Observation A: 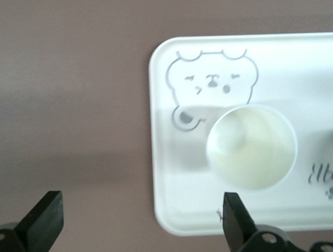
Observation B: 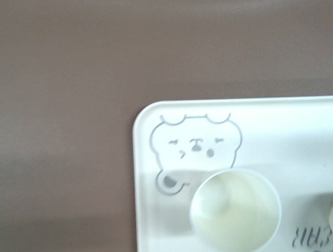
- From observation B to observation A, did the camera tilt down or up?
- Down.
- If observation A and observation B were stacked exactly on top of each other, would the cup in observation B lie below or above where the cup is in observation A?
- Below.
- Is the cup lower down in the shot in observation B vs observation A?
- Yes.
